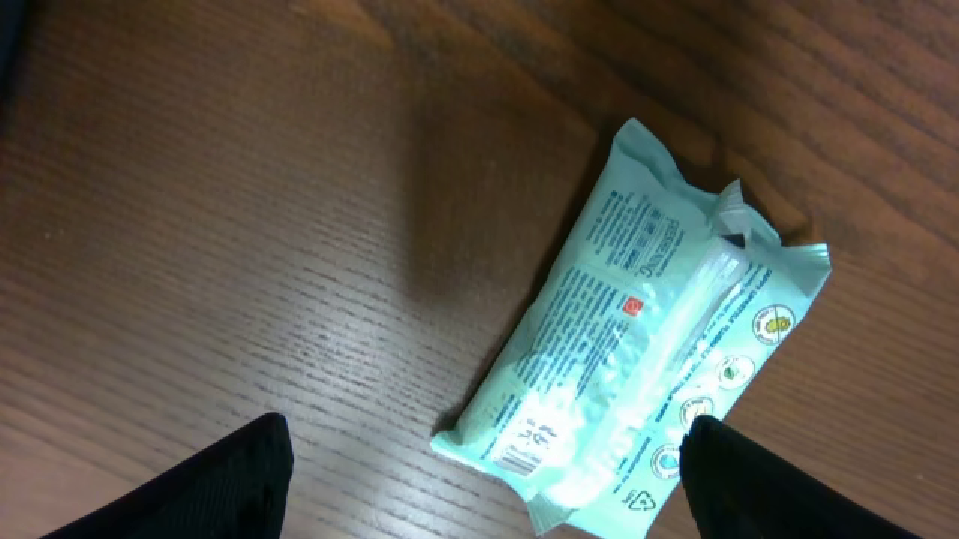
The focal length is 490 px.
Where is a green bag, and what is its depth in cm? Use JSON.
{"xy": [678, 294], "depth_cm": 14.8}
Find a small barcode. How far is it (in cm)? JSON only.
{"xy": [517, 461], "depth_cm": 16.4}
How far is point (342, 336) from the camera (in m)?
0.174
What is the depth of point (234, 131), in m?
0.160
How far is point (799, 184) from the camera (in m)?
0.170
